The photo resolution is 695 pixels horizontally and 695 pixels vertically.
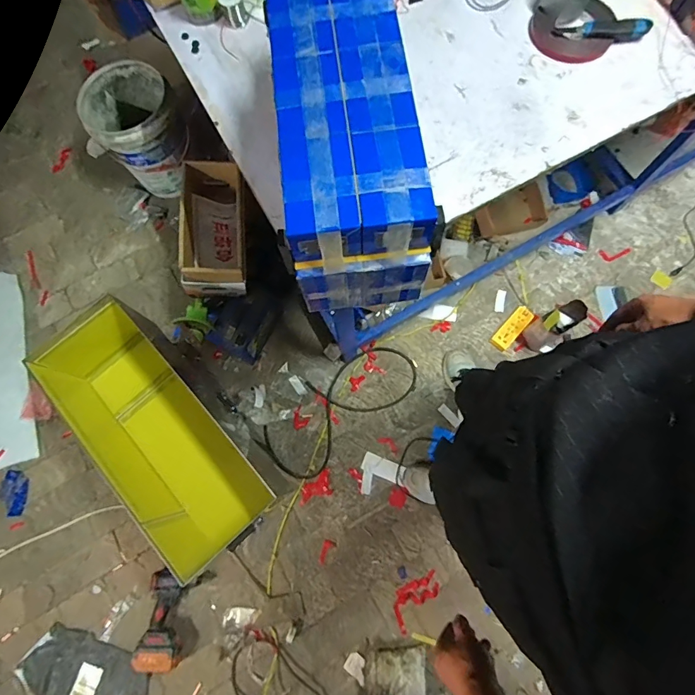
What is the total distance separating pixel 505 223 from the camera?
1.529 m

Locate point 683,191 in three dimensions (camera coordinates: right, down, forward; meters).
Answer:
(1.289, -0.600, 1.592)

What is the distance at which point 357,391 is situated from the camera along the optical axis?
1439 mm

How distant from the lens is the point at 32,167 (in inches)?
68.68

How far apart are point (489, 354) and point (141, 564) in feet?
4.400

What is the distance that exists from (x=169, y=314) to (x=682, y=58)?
161.5 centimetres

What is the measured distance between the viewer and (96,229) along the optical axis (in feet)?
5.438

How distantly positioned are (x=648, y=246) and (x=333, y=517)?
4.957 feet

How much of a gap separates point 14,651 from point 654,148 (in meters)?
2.687

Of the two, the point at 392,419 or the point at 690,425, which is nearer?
the point at 690,425

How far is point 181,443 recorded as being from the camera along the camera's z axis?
116.4 cm

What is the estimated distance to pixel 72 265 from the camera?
1624mm

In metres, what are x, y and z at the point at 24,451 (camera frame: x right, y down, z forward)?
(-1.094, 0.352, 1.404)

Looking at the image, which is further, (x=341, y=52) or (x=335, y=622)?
(x=335, y=622)

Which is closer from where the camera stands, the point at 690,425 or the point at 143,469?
the point at 690,425

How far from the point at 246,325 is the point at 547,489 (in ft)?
4.005

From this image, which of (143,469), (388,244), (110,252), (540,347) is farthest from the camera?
(110,252)

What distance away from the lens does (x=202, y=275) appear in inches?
48.03

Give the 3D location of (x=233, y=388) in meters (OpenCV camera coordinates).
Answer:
(-0.396, 0.142, 1.441)

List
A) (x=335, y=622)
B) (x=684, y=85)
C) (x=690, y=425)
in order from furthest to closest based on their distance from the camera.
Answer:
1. (x=335, y=622)
2. (x=684, y=85)
3. (x=690, y=425)

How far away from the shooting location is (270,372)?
57.85 inches

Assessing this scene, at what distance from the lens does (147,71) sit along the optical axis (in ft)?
4.764

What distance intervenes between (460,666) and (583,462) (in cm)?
43.4
